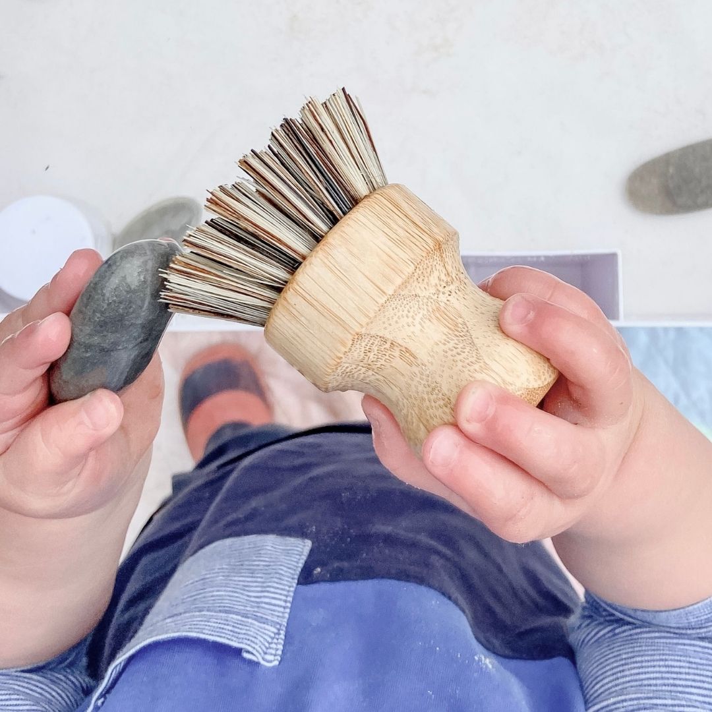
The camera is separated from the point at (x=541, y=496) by 24.8 centimetres.
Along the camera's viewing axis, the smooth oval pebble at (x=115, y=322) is 24.0 centimetres out.
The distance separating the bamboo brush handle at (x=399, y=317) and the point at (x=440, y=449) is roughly 3.1 centimetres.
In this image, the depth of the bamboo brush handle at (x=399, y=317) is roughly 22.6 centimetres.
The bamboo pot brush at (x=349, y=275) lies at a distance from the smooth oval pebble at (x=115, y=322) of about 5.8 centimetres.
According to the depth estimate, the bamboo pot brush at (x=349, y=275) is 22.1 centimetres from the camera.
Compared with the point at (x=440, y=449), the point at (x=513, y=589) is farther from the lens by 11.4 centimetres.
